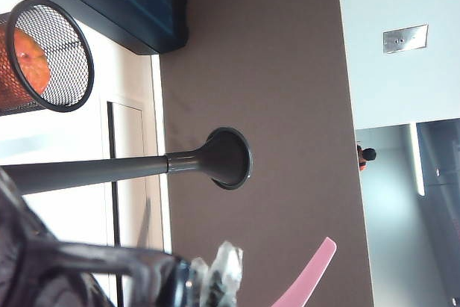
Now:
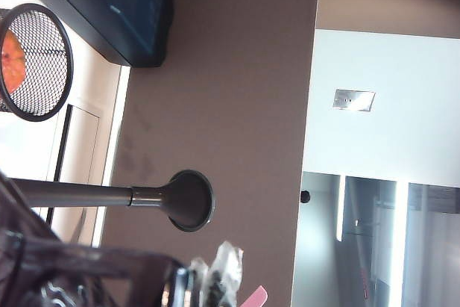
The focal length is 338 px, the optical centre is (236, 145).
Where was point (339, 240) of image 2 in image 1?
[422, 194]
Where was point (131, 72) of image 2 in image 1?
[160, 59]
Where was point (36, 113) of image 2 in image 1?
[67, 104]
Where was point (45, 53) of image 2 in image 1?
[64, 48]
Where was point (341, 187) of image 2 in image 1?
[413, 138]
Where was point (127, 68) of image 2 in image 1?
[156, 56]
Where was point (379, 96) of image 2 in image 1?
[433, 27]
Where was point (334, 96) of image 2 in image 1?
[382, 40]
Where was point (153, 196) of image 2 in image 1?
[189, 160]
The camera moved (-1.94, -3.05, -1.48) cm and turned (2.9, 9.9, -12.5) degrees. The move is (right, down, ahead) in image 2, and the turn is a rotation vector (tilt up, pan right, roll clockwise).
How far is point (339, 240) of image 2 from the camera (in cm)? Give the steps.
In image 1: (422, 194)
Lens distortion: small
With the camera's turn undone = (422, 194) rotated by (-2.9, -9.9, 12.5) degrees = (338, 238)
Disparity in y = 238 - 240 = -2 px, too small to triangulate
Depth ~ 442.1 cm
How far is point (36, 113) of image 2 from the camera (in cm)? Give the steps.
In image 1: (67, 104)
Lens distortion: small
With the camera's turn undone = (67, 104) rotated by (-2.9, -9.9, 12.5) degrees = (1, 72)
Disparity in y = 72 - 113 = -41 px
Pixels from centre = 72 - 145 = -73 px
Depth = (focal length * move down - pixels from centre * move ahead) / disparity = (338 * (-3.05) - (-73) * (-1.48)) / (-41) = (-1030.9 - 108.04) / (-41) = -1138.94 / (-41) = 27.8 cm
